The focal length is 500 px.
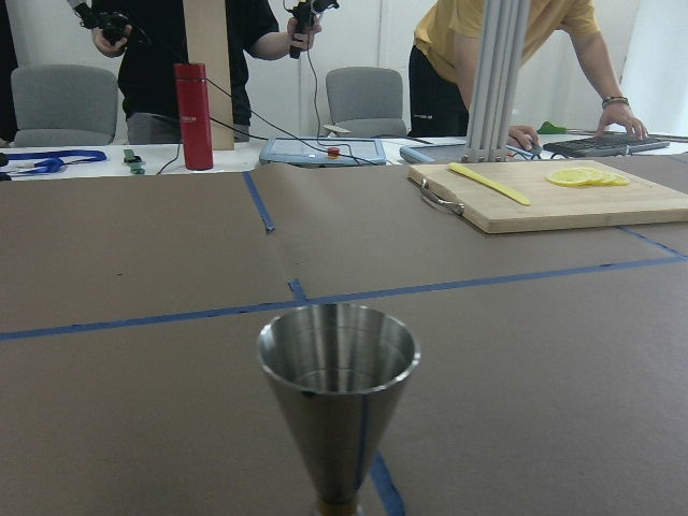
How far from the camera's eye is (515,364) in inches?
13.37

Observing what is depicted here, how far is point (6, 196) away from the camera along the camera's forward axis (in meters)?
0.61

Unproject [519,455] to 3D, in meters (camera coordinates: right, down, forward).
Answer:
(0.094, 0.104, 0.267)

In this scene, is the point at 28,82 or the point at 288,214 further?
the point at 28,82

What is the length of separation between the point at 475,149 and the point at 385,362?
71.3cm

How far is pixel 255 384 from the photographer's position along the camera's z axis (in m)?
0.31

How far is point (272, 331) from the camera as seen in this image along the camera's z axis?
158 mm

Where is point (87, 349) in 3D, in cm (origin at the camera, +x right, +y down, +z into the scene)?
(-17.4, 6.0, 33.8)

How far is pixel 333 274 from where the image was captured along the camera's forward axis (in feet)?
1.49

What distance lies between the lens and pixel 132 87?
5.029ft

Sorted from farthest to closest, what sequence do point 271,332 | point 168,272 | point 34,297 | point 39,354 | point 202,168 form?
1. point 202,168
2. point 168,272
3. point 34,297
4. point 39,354
5. point 271,332

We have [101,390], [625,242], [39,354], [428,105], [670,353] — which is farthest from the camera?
[428,105]

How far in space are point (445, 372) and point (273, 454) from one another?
0.13 metres

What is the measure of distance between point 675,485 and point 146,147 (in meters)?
1.33

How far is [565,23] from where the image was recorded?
5.595 ft

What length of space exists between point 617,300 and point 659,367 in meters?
0.10

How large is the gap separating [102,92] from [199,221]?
1732mm

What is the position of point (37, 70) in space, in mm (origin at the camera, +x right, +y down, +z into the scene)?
(-1202, -744, 1942)

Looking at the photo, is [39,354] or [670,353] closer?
[39,354]

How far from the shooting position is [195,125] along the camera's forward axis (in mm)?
1085

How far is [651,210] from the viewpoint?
0.60 metres

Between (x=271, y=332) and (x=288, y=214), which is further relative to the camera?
(x=288, y=214)

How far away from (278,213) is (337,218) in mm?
70
